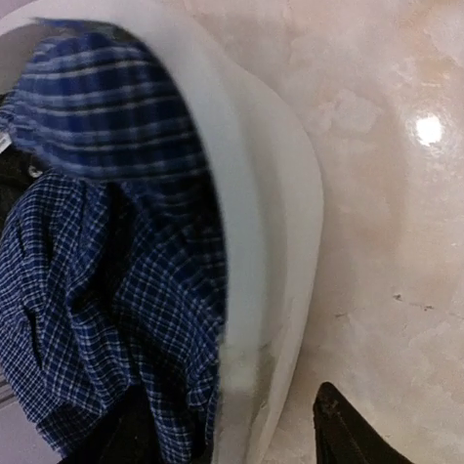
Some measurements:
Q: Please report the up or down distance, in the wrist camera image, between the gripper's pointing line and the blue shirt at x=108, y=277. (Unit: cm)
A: up by 0.4 cm
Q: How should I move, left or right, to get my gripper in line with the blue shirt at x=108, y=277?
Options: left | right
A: left
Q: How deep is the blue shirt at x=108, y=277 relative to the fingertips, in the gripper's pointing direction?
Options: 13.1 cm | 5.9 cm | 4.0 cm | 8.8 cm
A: 5.9 cm
